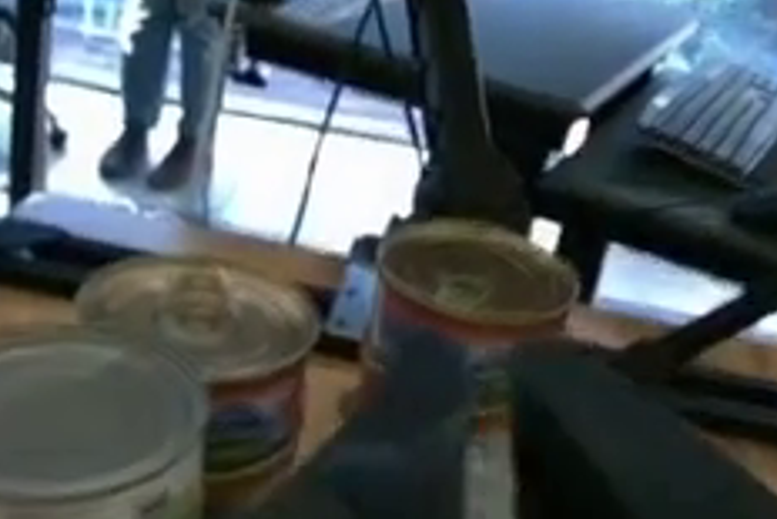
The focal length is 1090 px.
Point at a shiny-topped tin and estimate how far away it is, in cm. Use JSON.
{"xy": [232, 319], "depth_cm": 38.1}
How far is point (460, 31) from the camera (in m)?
0.835
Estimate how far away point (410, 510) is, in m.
0.069
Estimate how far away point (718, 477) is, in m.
0.074
